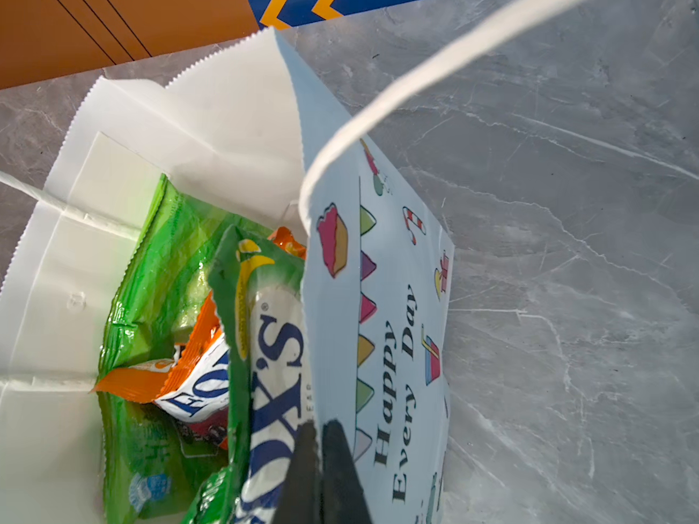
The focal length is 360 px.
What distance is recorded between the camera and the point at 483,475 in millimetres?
329

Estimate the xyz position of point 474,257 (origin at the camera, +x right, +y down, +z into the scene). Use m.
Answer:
(0.125, -0.006, 0.380)

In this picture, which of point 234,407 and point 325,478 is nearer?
point 325,478

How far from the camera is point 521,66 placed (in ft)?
1.424

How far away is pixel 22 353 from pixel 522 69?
51.9 cm

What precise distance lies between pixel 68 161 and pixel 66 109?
53.5 centimetres

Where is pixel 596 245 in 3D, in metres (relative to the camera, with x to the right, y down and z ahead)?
(0.234, -0.017, 0.366)

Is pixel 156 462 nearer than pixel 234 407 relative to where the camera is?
No

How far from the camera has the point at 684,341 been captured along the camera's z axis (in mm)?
335

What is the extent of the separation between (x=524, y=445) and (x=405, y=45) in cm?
44.2

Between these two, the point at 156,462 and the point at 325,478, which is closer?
the point at 325,478

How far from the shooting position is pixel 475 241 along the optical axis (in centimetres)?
38.5

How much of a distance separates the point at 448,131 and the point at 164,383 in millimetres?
378

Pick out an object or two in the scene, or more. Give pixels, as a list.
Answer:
- loose cords (487, 33)

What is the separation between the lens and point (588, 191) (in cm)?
38.1

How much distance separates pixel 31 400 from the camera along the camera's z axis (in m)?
0.174

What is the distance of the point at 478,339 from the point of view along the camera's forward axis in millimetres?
359

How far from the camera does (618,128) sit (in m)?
0.395
